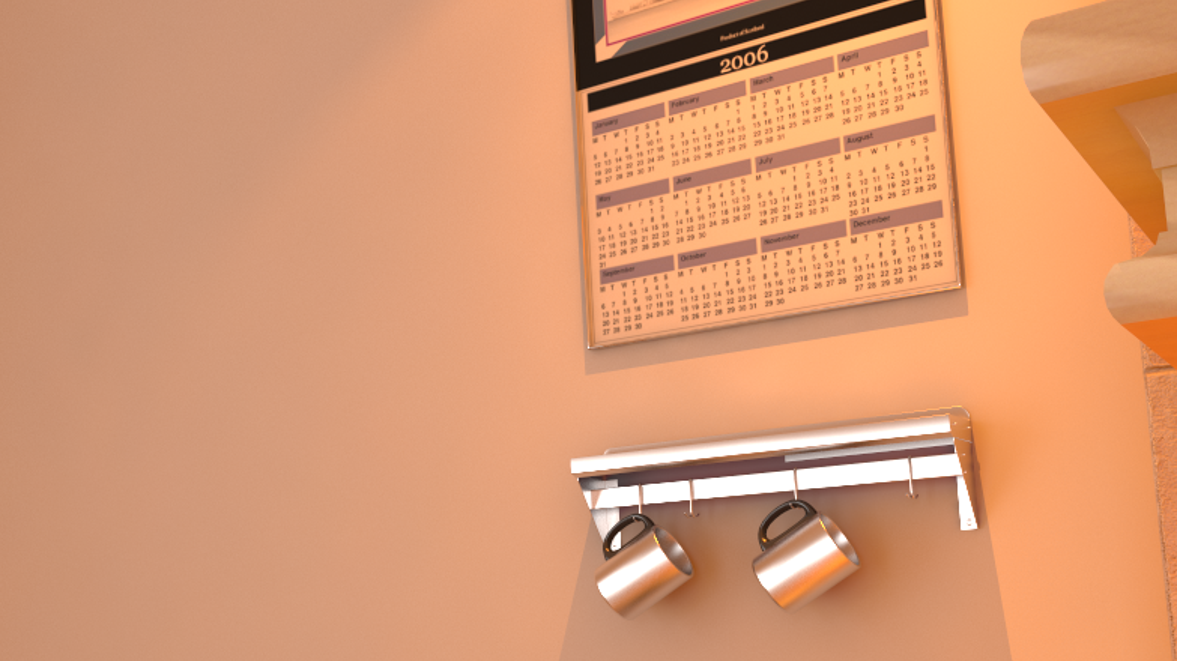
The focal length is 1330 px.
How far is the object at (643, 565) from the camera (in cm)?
137.8
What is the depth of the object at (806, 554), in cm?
128.3
